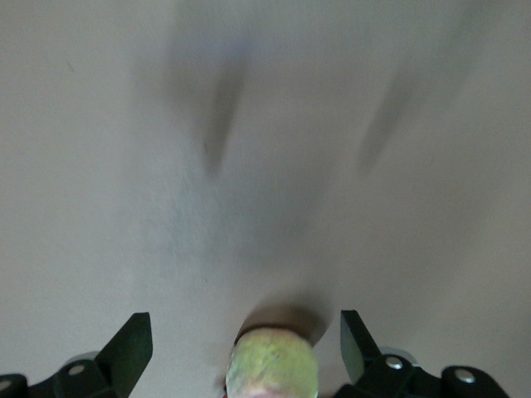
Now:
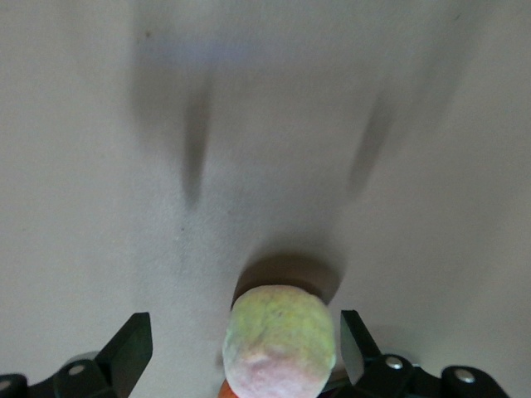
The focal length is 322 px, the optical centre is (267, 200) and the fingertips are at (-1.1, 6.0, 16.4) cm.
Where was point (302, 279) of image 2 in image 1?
[296, 324]
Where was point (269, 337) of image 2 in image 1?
[268, 375]
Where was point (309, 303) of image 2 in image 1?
[301, 348]
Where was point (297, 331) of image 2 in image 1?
[290, 371]
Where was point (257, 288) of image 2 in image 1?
[260, 330]
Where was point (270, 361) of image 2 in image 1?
[268, 394]
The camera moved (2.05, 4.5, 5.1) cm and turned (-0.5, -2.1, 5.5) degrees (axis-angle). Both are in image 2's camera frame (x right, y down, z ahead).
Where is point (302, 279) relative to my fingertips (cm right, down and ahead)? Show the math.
Match in image 1: (296, 324)
Lens distortion: small
Without the rotation = (296, 324) rotated by (0.5, 2.1, -5.5) degrees = (319, 317)
Shift in y = 317 − 279 = 38 px
Pixels from centre = 317 − 200 = 117 px
Depth = (focal length × move down − pixels from centre × move ahead) ÷ shift = (322 × 4.5 − 117 × 5.1) ÷ 38 = (1449 − 596.7) ÷ 38 = 852.3 ÷ 38 = 22.4 cm
Right of the camera = (x − centre x) × depth ÷ focal length = (302 − 267) × 22.4 ÷ 322 = 2.4 cm
Down from the camera = (y − centre y) × depth ÷ focal length = (279 − 200) × 22.4 ÷ 322 = 5.5 cm
From the fingertips = (right, down, depth) − fingertips = (2.4, 5.5, 22.4) − (-1.1, 6.0, 16.4) = (3.5, -0.5, 6.0) cm
Would closing now pinch that exact spot? no
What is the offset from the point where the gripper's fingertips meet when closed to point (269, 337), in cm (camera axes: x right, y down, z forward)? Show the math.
Match in image 1: (268, 375)
Lens distortion: small
Without the rotation = (268, 375) rotated by (0.5, 2.1, -5.5) degrees = (296, 370)
Shift in y = 370 − 337 = 33 px
Pixels from centre = 370 − 200 = 170 px
Depth = (focal length × move down − pixels from centre × move ahead) ÷ shift = (322 × 4.5 − 170 × 5.1) ÷ 33 = (1449 − 867) ÷ 33 = 582 ÷ 33 = 17.6 cm
Right of the camera = (x − centre x) × depth ÷ focal length = (269 − 267) × 17.6 ÷ 322 = 0.1 cm
Down from the camera = (y − centre y) × depth ÷ focal length = (337 − 200) × 17.6 ÷ 322 = 7.5 cm
From the fingertips = (right, down, depth) − fingertips = (0.1, 7.5, 17.6) − (-1.1, 6.0, 16.4) = (1.2, 1.5, 1.2) cm
Would closing now pinch that exact spot? maybe
